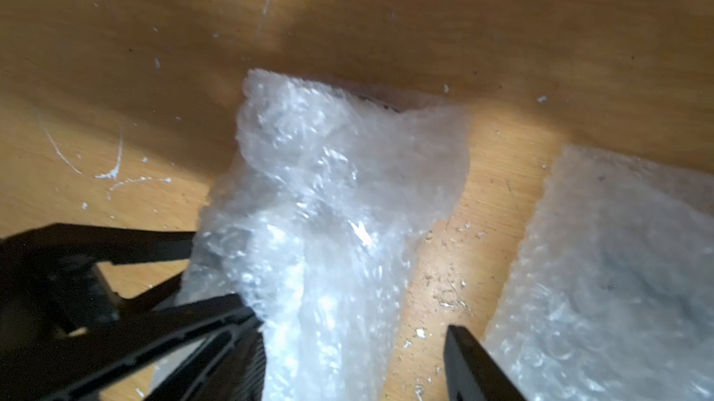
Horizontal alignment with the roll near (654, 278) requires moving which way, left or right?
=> right
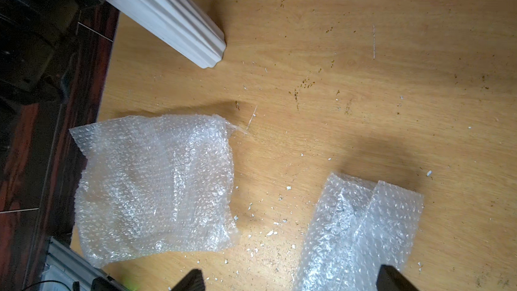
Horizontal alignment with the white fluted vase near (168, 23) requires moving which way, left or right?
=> left
